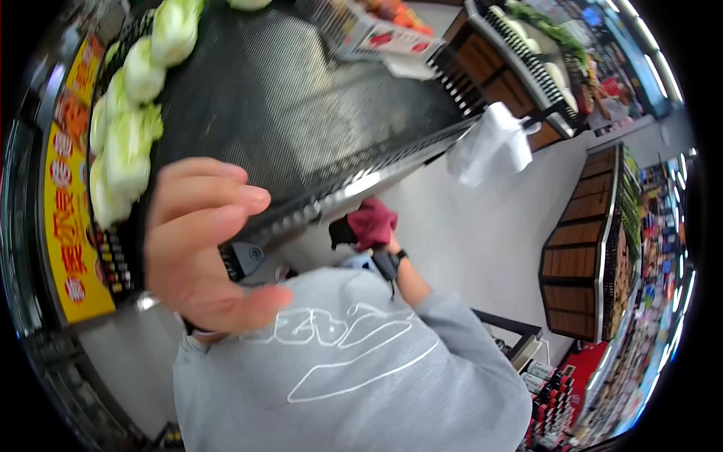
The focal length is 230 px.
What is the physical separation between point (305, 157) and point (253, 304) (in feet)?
1.271

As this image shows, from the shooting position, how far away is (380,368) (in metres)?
0.188

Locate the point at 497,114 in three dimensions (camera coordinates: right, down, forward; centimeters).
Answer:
(42.3, -28.3, 51.6)

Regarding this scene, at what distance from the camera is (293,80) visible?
0.513 m

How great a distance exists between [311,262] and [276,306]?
3.431 ft

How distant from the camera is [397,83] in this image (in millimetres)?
616

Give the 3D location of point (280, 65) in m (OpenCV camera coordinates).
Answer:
(-0.178, -0.384, 0.492)

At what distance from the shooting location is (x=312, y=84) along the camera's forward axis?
53.3 cm

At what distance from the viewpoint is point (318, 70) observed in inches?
20.76

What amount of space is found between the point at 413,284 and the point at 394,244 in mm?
106

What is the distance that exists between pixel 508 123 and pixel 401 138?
0.330m

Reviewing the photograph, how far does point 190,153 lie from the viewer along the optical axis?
444 millimetres

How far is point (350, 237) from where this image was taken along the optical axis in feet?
1.876

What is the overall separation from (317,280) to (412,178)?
1197 millimetres

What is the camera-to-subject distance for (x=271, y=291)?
328 mm

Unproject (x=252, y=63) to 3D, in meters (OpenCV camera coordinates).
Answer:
(-0.251, -0.389, 0.468)

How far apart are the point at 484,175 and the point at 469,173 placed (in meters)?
0.053

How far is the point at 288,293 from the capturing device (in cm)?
33.0
